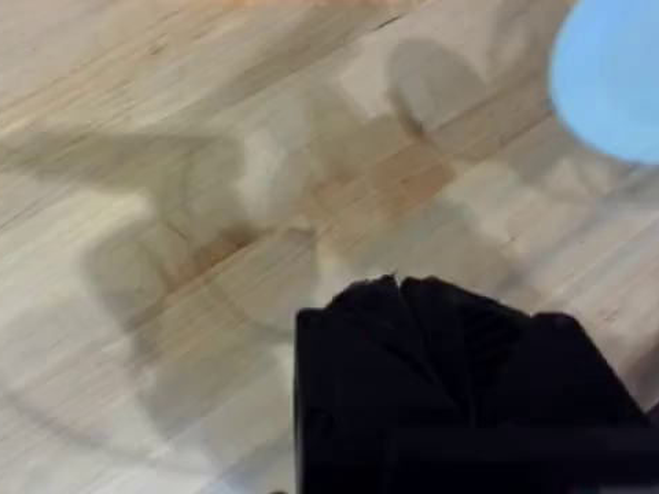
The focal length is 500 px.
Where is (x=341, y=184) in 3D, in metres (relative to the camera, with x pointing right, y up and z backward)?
(0.008, 0.048, -0.388)

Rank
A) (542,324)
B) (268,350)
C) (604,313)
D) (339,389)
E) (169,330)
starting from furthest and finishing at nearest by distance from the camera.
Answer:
1. (604,313)
2. (268,350)
3. (169,330)
4. (542,324)
5. (339,389)

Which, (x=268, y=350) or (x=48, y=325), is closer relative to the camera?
(x=48, y=325)

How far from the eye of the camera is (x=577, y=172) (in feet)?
1.554

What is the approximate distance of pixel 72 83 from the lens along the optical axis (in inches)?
12.26

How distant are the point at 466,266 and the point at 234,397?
0.220 m

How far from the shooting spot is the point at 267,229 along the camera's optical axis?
0.368 meters

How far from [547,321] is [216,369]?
0.834 ft

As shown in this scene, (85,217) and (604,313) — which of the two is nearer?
(85,217)

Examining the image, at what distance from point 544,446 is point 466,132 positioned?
353 mm

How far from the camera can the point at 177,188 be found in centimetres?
34.2

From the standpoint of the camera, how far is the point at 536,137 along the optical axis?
454 millimetres

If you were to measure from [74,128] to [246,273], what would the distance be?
5.98 inches

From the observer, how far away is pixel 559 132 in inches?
18.24

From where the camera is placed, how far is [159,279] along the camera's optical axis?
341mm

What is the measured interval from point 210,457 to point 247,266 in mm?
145

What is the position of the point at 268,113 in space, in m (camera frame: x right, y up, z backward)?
(-0.045, 0.097, -0.362)

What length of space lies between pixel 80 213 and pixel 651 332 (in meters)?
0.533

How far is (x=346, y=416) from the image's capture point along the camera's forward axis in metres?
0.127

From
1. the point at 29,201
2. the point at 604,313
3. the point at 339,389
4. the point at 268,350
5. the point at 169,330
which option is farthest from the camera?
the point at 604,313

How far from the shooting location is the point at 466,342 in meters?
0.161

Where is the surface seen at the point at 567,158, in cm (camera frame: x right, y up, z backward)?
(21.1, 7.9, -46.9)
